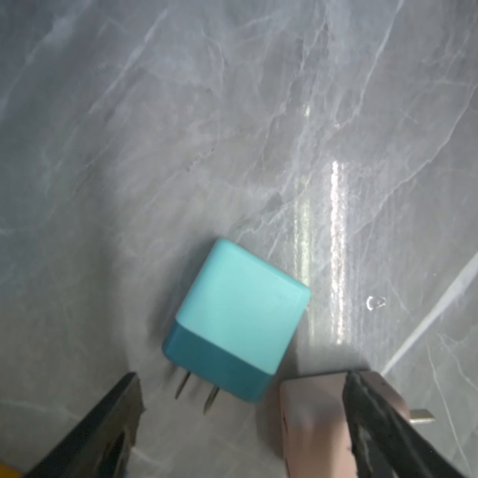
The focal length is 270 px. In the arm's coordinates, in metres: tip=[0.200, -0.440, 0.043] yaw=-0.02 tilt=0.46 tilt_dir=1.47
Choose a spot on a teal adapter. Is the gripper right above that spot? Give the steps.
Teal adapter: at (237, 319)
Where the gripper would land: (243, 383)
Gap right in the picture ≈ -0.002 m
Gap up in the picture ≈ 0.022 m
Picture right, in the arm's axes = (cos(yaw), sin(yaw)) = (cos(-0.02), sin(-0.02)) = (1.000, -0.020)
Picture up, in the arm's axes = (-sin(yaw), cos(yaw)) = (0.020, 1.000)
Move = gap right × picture right + gap up × picture up = -0.002 × (1.000, -0.020) + 0.022 × (0.020, 1.000) = (-0.002, 0.022) m
Goal = tip + move = (0.200, -0.440) + (-0.002, 0.022) = (0.198, -0.418) m
Distance to move = √((-0.002)² + 0.022²) = 0.022 m
Lined up (within 0.02 m)? 0.022 ≥ 0.02, so no
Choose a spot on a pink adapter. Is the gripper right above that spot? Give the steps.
Pink adapter: at (312, 418)
Where the gripper would land: (243, 383)
Gap right in the picture ≈ 0.025 m
Gap up in the picture ≈ -0.013 m
Picture right, in the arm's axes = (cos(yaw), sin(yaw)) = (cos(-0.02), sin(-0.02)) = (1.000, -0.020)
Picture up, in the arm's axes = (-sin(yaw), cos(yaw)) = (0.020, 1.000)
Move = gap right × picture right + gap up × picture up = 0.025 × (1.000, -0.020) + (-0.013) × (0.020, 1.000) = (0.025, -0.013) m
Goal = tip + move = (0.200, -0.440) + (0.025, -0.013) = (0.225, -0.453) m
Distance to move = √(0.025² + (-0.013)²) = 0.028 m
Lined up (within 0.02 m)? 0.028 ≥ 0.02, so no
